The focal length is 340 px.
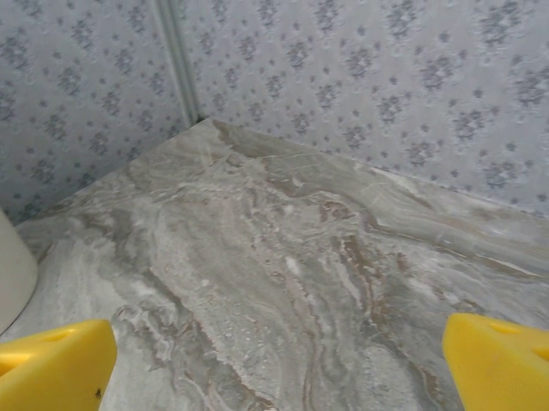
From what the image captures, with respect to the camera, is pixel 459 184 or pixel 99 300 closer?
pixel 99 300

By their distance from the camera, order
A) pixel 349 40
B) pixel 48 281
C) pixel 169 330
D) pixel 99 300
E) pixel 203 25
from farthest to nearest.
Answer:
pixel 203 25, pixel 349 40, pixel 48 281, pixel 99 300, pixel 169 330

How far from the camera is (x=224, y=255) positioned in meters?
0.456

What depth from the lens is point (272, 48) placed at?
0.600 meters

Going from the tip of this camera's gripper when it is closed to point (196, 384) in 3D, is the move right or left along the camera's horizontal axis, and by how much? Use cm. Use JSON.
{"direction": "left", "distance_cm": 8.0}

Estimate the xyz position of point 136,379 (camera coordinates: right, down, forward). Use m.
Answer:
(-0.141, 0.177, 0.337)

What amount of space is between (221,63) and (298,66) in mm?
199

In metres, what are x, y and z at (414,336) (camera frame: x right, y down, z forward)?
(0.144, 0.135, 0.344)

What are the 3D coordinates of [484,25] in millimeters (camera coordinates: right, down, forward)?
(248, -215, 394)

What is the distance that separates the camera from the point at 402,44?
0.462 meters

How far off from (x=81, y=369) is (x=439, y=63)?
51.0 centimetres

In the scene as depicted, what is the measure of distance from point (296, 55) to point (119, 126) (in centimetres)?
40.1

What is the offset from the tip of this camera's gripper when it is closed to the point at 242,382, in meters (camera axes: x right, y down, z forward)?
(-0.034, 0.138, 0.233)

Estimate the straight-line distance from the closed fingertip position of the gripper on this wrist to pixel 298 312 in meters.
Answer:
0.299

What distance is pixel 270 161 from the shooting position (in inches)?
24.62

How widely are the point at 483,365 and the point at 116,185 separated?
0.642 m

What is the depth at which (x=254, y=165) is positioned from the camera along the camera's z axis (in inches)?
24.42

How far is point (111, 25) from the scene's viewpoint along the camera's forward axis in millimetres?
626

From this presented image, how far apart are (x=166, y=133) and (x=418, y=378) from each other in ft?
2.364

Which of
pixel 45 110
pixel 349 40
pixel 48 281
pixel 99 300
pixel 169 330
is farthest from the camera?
pixel 45 110

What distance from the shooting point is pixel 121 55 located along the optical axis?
0.660 meters

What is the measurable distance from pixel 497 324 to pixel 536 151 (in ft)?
1.525

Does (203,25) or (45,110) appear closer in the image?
(45,110)

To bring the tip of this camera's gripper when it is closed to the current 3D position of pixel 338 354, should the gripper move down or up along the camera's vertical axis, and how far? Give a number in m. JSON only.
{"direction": "down", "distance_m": 0.115}

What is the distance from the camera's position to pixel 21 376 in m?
0.062

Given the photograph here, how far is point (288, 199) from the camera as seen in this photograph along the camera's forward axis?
535 mm

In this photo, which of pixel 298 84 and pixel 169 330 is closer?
pixel 169 330
